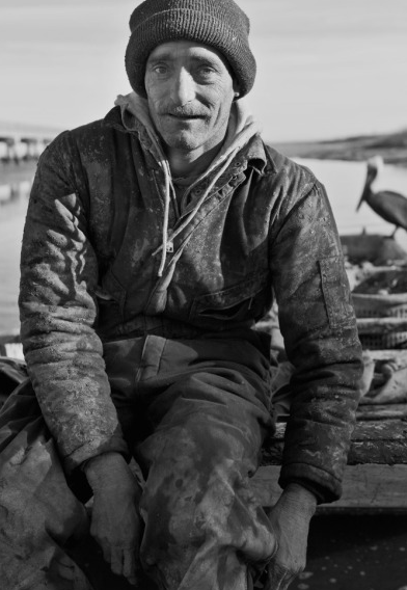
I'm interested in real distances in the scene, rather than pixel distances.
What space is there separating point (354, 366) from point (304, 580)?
95cm

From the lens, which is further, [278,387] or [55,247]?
[278,387]

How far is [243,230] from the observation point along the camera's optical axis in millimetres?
2253

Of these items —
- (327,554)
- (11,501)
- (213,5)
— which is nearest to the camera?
(11,501)

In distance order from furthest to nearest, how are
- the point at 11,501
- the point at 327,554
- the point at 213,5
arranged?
the point at 327,554 > the point at 213,5 > the point at 11,501

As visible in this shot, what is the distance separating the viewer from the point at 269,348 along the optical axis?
99.3 inches

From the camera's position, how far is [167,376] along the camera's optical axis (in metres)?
2.16

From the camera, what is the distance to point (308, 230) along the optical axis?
7.34ft

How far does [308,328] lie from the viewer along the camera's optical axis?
7.25 feet

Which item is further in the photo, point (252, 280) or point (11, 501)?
point (252, 280)

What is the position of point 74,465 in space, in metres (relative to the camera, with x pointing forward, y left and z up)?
(1.94, 0.33, -0.44)

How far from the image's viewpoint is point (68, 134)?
2.32m

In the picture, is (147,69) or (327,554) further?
(327,554)

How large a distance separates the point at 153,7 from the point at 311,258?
851 millimetres

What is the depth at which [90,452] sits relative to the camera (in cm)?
194

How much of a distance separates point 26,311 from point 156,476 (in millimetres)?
640

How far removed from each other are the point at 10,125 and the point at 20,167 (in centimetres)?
1091

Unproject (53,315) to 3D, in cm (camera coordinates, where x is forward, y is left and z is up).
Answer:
(214, 42, -6)

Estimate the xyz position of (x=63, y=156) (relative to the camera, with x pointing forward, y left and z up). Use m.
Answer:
(2.27, 0.42, 0.41)

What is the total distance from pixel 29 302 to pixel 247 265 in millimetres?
651

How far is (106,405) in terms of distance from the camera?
6.68ft

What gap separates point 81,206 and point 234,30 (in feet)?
2.22

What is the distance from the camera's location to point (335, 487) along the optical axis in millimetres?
2032
